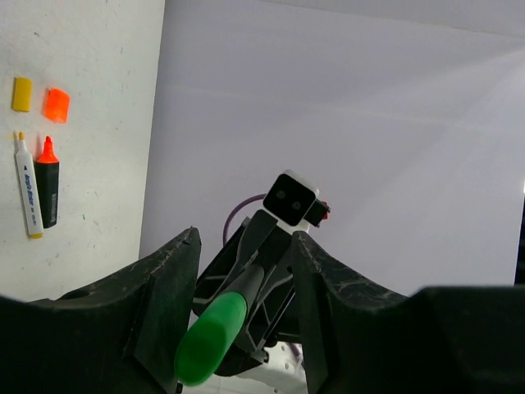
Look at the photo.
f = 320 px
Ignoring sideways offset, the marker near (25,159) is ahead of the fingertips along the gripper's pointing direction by 14.2 centimetres.
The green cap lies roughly 5.4 centimetres from the fingertips.
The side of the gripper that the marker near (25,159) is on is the left.
